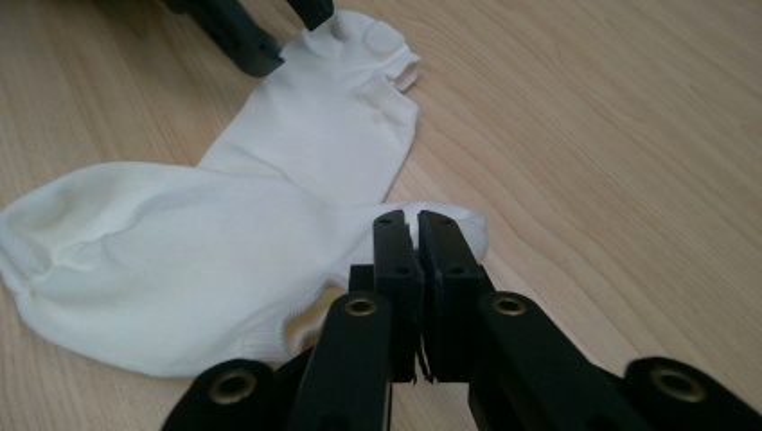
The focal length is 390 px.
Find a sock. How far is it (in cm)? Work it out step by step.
Position in the image: (318, 133)
Edge pixels: (261, 84), (414, 128)
Apparent span = √((414 − 261)² + (128 − 84)²) = 159 px
Physical span ≈ 8.4 cm
Distance = focal length × physical span / apparent span = 390 × 8.4 / 159 = 20.6 cm
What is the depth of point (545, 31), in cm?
26.6
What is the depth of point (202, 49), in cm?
21.5
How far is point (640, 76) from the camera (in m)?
0.254
